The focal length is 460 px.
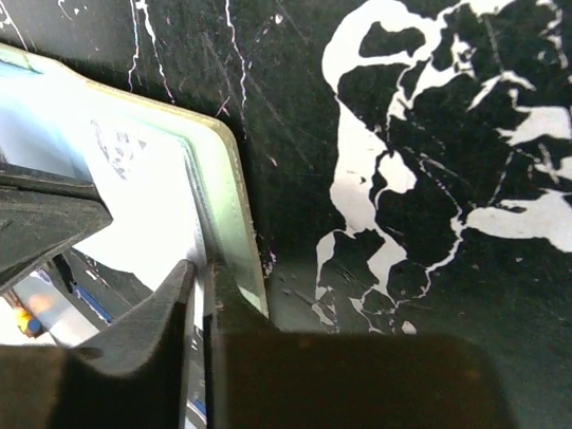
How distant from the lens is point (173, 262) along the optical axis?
0.519 feet

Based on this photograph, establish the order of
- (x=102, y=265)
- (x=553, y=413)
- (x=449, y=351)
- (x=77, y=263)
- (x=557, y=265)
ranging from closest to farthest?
(x=449, y=351) → (x=557, y=265) → (x=553, y=413) → (x=102, y=265) → (x=77, y=263)

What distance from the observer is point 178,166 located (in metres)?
0.122

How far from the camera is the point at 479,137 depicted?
0.075m

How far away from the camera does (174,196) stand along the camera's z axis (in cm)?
13.2

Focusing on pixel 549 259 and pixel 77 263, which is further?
pixel 77 263

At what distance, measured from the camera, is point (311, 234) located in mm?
116

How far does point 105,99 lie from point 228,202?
0.049 metres

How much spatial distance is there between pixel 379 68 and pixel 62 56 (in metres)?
0.114

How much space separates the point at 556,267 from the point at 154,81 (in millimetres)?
99

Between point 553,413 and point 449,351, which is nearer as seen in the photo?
point 449,351

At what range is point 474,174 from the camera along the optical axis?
0.080m

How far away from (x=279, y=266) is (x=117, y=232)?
7.5cm

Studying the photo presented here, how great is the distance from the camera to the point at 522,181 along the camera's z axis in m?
0.075

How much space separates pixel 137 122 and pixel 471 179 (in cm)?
8.5

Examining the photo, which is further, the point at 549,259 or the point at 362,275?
the point at 362,275

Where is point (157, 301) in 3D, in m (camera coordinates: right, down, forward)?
(-0.029, 0.020, 0.101)

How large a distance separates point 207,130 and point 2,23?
0.113 meters

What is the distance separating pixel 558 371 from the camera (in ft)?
0.305

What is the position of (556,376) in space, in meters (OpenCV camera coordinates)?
(0.051, 0.031, 0.094)

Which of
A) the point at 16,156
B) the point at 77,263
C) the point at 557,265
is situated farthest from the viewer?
the point at 77,263

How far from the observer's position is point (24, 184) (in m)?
0.153

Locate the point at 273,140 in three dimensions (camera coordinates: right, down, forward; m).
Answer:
(-0.003, -0.017, 0.104)
